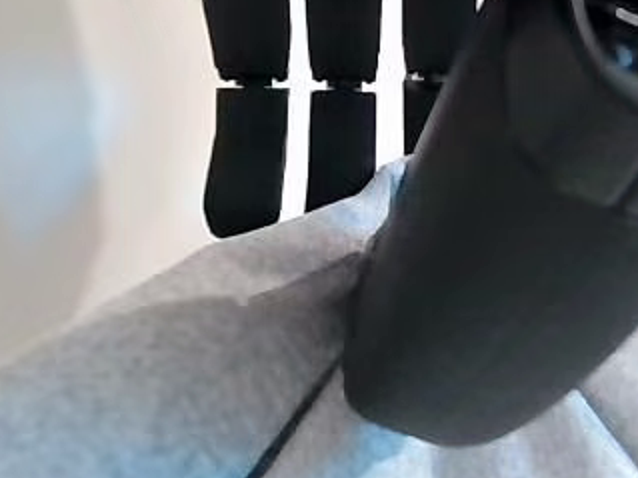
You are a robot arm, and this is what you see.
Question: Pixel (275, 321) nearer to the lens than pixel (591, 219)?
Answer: Nope.

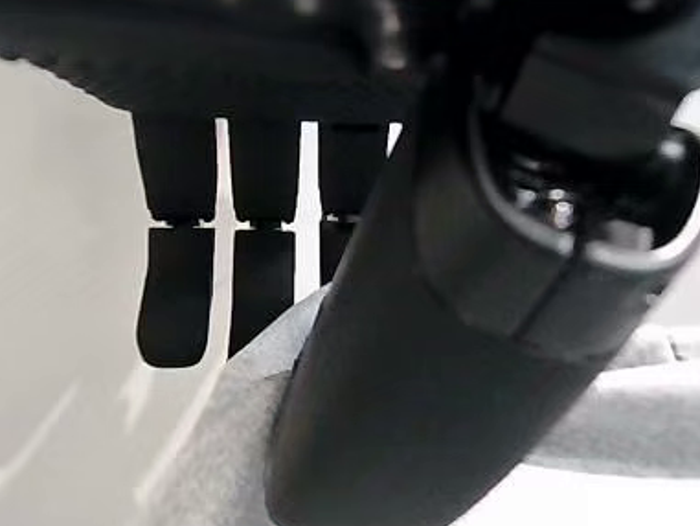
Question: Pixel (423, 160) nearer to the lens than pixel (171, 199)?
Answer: Yep.

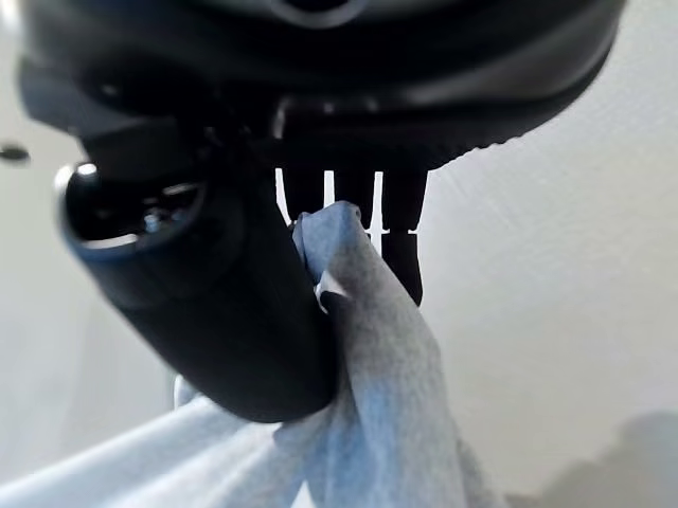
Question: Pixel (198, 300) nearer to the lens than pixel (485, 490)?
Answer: Yep.

